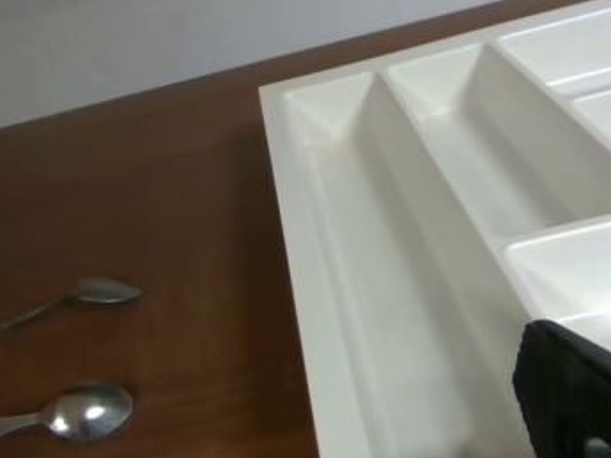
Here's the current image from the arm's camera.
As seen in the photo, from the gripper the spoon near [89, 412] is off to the left.
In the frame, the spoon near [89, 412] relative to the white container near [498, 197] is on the left.
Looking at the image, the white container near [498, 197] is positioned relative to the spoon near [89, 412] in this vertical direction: up.
